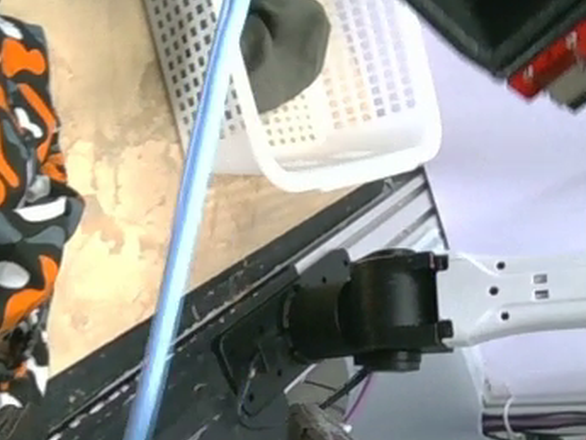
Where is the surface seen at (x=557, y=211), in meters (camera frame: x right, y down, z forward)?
(0.269, -0.006, 0.796)

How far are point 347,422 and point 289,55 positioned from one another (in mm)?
331

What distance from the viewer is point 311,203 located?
0.703 meters

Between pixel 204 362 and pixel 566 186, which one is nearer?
pixel 204 362

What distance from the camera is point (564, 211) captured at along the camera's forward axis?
79.3 centimetres

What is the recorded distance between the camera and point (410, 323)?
1.724ft

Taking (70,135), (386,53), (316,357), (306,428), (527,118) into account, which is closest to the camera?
(306,428)

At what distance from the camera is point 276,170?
1.620ft

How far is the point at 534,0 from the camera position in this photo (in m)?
0.155

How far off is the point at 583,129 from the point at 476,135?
0.349 feet

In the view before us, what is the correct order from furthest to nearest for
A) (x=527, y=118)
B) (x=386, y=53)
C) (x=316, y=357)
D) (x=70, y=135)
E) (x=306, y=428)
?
(x=527, y=118) → (x=386, y=53) → (x=316, y=357) → (x=70, y=135) → (x=306, y=428)

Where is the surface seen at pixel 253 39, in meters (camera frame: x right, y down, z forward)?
(-0.035, -0.147, 0.621)

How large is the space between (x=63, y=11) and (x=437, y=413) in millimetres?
551

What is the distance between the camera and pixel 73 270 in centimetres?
47.5

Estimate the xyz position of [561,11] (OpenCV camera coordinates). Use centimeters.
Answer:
(5.1, -4.0, 15.4)

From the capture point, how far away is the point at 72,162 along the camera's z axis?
49.1cm

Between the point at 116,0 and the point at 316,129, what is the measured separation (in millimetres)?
237

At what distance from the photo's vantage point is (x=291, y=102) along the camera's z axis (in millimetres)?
696

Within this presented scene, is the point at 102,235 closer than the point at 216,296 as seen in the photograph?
Yes

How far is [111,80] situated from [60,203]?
22.4 centimetres

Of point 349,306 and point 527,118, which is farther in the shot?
point 527,118

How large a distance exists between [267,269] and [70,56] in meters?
0.240

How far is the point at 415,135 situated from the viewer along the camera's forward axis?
2.235 ft
